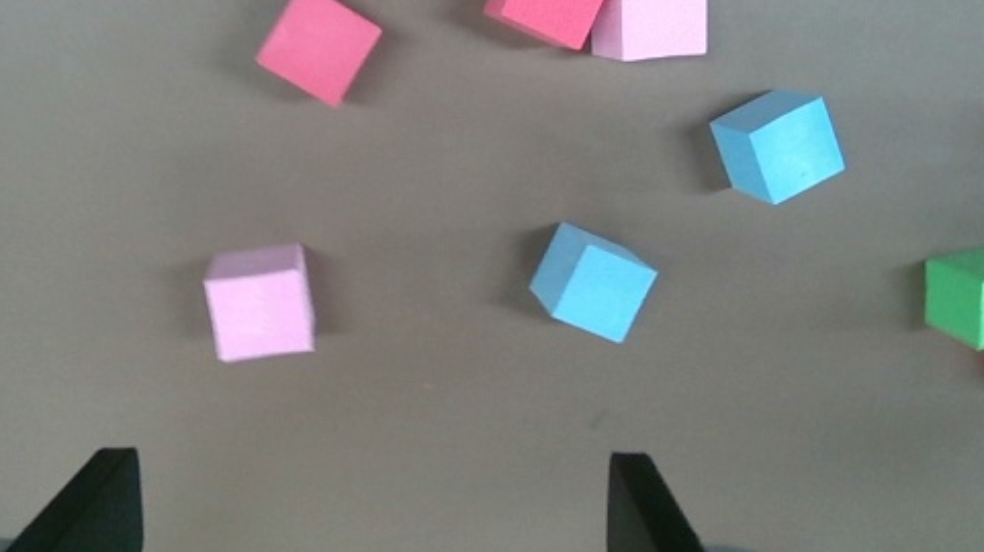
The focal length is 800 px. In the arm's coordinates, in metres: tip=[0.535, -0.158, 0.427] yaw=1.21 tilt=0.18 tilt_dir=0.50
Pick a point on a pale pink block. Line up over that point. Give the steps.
Pale pink block: at (256, 289)
Where the gripper would land: (330, 166)
Offset right in the picture ≈ -0.054 m
Offset up in the picture ≈ -0.072 m
Picture right, in the arm's axes = (cos(yaw), sin(yaw)) = (cos(1.21), sin(1.21)) = (0.353, 0.936)
Picture up, in the arm's axes = (-sin(yaw), cos(yaw)) = (-0.936, 0.353)
Move = offset right * picture right + offset up * picture up = -0.054 * (0.353, 0.936) + (-0.072) * (-0.936, 0.353) = (0.048, -0.076) m
Goal = tip + move = (0.535, -0.158) + (0.048, -0.076) = (0.583, -0.234) m
Length of the move = sqrt(0.048^2 + (-0.076)^2) = 0.090 m
Lined up before moving (within 0.02 m)? 0.090 >= 0.02, so no
